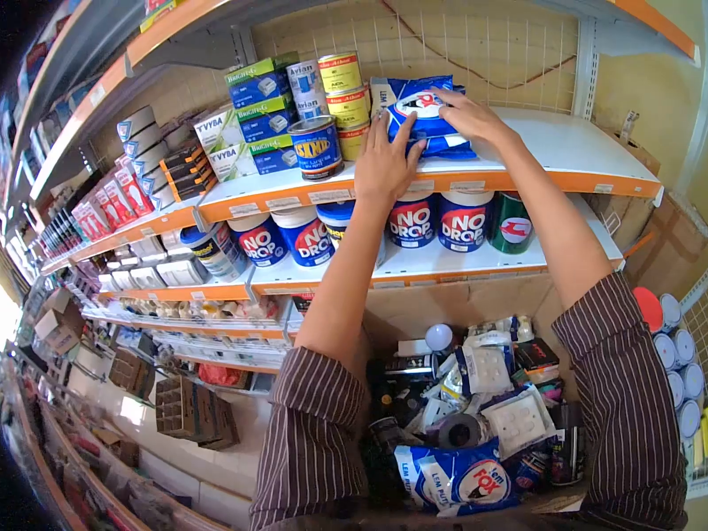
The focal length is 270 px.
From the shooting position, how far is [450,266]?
51.4cm

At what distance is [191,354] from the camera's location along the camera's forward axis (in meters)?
1.24

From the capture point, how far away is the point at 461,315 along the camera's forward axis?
1.865 ft

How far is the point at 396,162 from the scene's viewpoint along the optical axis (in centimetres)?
32.4

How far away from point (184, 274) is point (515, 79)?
0.99m

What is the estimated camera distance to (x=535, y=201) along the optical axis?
0.711ft

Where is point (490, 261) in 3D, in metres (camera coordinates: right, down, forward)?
(0.276, -0.010, 0.506)

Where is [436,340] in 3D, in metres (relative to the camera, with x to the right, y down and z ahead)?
(0.186, 0.172, 0.589)

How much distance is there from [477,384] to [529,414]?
12.7 centimetres

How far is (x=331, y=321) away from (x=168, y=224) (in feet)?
1.52

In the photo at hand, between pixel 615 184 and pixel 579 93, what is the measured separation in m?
0.27

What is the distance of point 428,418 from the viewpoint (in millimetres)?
527

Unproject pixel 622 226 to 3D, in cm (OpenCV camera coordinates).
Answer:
(135.1, -20.8, 86.8)

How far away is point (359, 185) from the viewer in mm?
336

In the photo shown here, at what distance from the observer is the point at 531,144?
0.78 metres

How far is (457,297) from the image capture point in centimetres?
51.5
